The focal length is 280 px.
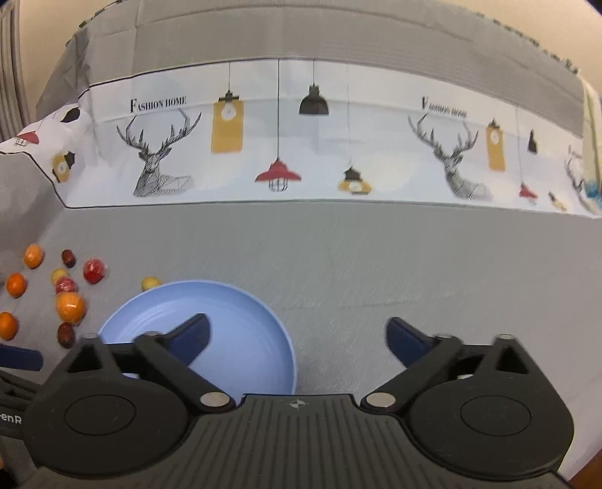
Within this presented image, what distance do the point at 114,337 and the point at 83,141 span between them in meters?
0.478

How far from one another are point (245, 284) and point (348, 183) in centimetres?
27.7

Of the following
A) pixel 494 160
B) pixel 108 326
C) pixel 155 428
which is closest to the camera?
pixel 155 428

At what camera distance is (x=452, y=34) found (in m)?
0.424

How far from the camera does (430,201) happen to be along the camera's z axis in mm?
475

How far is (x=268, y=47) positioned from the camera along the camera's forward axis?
0.441 m

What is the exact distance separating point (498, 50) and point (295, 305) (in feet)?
2.535

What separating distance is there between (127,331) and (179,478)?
268 millimetres

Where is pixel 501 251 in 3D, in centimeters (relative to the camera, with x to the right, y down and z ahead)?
(33.6, -0.1, 37.8)

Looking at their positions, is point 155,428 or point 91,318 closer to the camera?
point 155,428

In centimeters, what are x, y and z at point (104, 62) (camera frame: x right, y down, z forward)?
(-42.1, -41.0, 39.1)

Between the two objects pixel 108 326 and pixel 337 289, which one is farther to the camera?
pixel 337 289

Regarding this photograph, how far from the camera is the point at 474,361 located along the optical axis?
7.2 centimetres

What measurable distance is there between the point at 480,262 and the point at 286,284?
28.9cm

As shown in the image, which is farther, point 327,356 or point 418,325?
point 418,325

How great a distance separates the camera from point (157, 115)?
476mm

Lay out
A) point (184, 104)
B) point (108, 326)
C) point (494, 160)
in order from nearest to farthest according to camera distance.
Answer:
point (108, 326)
point (184, 104)
point (494, 160)

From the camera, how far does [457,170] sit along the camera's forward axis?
521mm

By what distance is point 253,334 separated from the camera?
0.261 metres

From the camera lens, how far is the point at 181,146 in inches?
19.24

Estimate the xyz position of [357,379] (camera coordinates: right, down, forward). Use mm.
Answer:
(54, 117, 235)

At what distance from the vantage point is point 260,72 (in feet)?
1.517

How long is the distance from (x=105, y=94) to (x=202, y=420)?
0.662 meters
